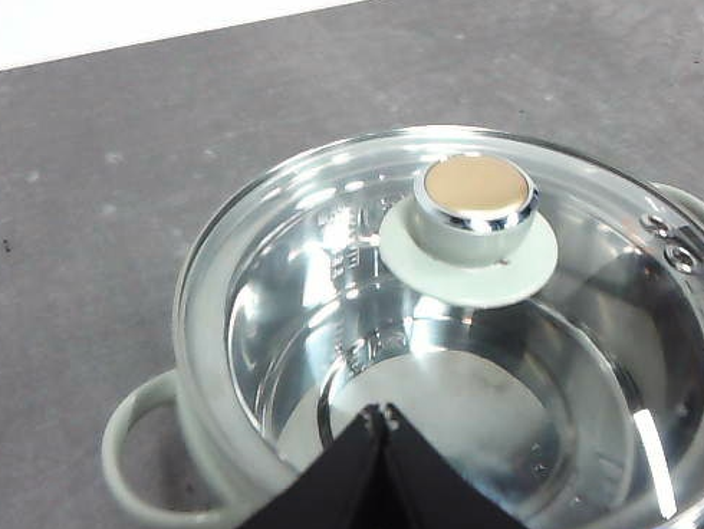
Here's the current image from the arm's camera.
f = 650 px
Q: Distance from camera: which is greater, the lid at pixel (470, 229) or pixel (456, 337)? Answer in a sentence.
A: Given the lid at pixel (470, 229) and pixel (456, 337), the farther one from the lens is pixel (456, 337).
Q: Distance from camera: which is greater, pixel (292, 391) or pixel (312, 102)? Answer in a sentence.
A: Given pixel (292, 391) and pixel (312, 102), the farther one from the lens is pixel (312, 102).
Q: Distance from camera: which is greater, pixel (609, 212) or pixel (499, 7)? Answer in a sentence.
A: Given pixel (609, 212) and pixel (499, 7), the farther one from the lens is pixel (499, 7).
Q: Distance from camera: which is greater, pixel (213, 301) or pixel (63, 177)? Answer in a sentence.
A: Given pixel (213, 301) and pixel (63, 177), the farther one from the lens is pixel (63, 177).
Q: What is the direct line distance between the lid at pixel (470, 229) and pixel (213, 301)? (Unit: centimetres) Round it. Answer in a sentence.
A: In the real scene, the lid at pixel (470, 229) and pixel (213, 301) are separated by 12 cm, point to point.
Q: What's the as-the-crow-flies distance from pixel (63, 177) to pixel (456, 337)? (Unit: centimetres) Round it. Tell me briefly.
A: Between pixel (63, 177) and pixel (456, 337), the distance is 37 cm.
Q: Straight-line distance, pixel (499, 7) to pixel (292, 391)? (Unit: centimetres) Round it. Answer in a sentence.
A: The segment joining pixel (499, 7) and pixel (292, 391) has a length of 65 cm.
